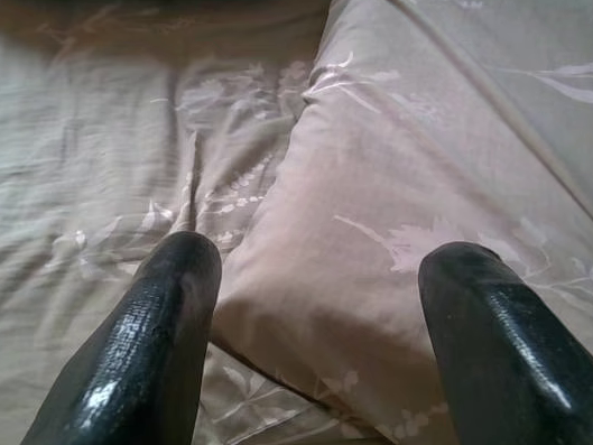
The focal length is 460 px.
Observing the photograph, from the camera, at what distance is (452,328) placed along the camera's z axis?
0.285 ft

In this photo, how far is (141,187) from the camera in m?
0.50

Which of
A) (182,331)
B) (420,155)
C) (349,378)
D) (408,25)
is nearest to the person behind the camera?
(182,331)

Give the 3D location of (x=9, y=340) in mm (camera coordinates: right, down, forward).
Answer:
(-261, 107, 397)

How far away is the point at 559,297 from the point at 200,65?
0.50 meters

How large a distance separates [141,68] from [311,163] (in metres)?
0.32

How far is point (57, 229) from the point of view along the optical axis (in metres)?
0.46

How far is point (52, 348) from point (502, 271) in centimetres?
41.9

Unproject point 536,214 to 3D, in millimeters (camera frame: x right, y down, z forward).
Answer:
(192, -6, 362)

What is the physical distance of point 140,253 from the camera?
0.45 m

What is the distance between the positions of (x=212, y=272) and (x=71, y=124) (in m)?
0.53

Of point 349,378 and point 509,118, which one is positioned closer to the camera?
point 349,378

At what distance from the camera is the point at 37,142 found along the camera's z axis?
520mm

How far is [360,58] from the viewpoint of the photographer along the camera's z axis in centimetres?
48.9

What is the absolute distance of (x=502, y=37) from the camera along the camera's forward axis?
19.55 inches

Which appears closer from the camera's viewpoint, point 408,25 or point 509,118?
point 509,118

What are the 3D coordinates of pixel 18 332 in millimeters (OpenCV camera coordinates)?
(-255, 101, 401)

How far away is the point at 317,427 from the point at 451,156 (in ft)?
0.85

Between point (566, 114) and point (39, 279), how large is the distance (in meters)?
0.53

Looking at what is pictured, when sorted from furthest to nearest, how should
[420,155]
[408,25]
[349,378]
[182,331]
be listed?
[408,25]
[420,155]
[349,378]
[182,331]

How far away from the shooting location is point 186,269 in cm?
8.2

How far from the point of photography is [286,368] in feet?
1.18

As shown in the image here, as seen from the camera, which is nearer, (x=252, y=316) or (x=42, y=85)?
(x=252, y=316)
